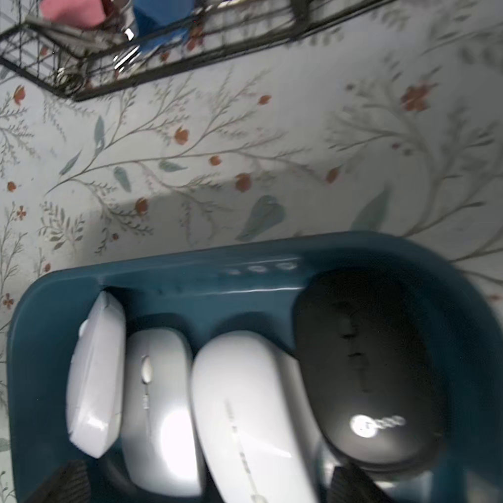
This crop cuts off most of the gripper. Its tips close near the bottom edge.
1. How far are the fingers' ends from the white mouse at <251, 432>? [cm]
8.6 cm
2. Euclidean distance, fingertips → the black mouse at <366, 375>? [cm]
9.9 cm
